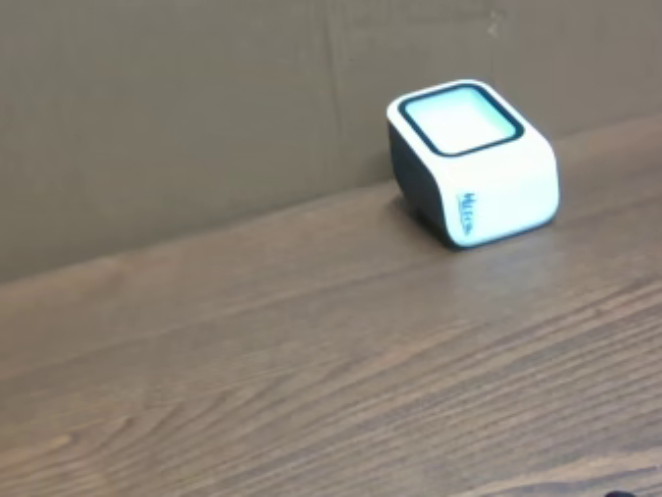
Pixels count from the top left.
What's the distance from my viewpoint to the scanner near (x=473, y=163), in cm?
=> 49.6 cm
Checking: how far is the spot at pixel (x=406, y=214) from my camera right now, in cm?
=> 58.3 cm
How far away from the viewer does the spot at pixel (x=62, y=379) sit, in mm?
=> 433 mm
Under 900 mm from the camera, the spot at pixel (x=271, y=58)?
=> yes
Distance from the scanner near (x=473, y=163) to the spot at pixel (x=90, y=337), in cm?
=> 30.8 cm
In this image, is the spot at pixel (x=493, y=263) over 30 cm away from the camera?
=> yes
